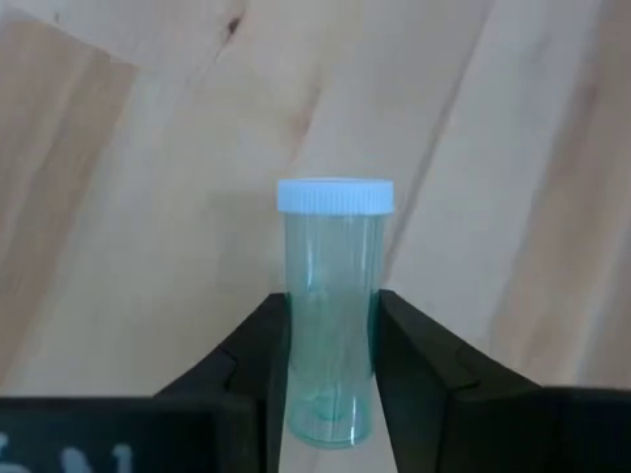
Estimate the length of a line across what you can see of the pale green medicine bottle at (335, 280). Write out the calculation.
Actual size ≈ 6.4 cm
Edge pixels: (335, 179), (335, 448)
Apparent size = 448 - 179 = 269 px
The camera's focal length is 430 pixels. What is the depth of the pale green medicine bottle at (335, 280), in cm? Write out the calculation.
Distance from the camera = focal length × actual size / apparent size = 430 × 6.4 / 269 = 10.2 cm
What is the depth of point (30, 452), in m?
0.03
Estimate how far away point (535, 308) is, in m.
0.15
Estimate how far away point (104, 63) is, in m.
0.12
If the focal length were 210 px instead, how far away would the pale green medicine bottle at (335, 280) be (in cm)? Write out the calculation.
Distance from the camera = focal length × actual size / apparent size = 210 × 6.4 / 269 = 5.0 cm
